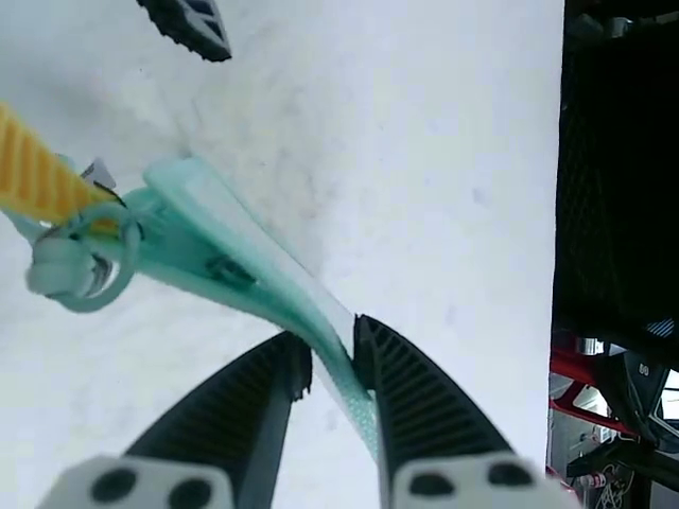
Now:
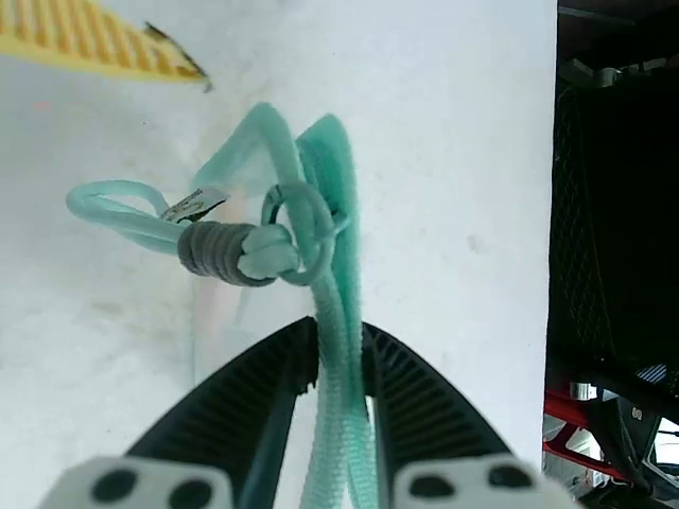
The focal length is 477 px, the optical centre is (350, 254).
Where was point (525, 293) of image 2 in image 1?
[487, 265]
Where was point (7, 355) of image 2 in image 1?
out of view
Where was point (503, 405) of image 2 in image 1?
[471, 371]
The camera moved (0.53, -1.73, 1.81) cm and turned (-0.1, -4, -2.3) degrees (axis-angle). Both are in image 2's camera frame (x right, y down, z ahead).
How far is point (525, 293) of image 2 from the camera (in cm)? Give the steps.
Match in image 1: (487, 265)
Lens distortion: small
Without the rotation = (487, 265) rotated by (0.1, 4, 2.3) degrees = (523, 271)
Shift in y = 271 - 293 = -22 px
Pixels from centre = 271 - 254 = 17 px
Depth = (focal length * move down - pixels from centre * move ahead) / shift = (477 * (-1.73) - 17 * 1.81) / (-22) = (-825.21 - 30.77) / (-22) = -855.98 / (-22) = 38.9 cm
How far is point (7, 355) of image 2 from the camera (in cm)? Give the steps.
Match in image 1: out of view, so can't triangulate
Estimated depth: about 23.6 cm
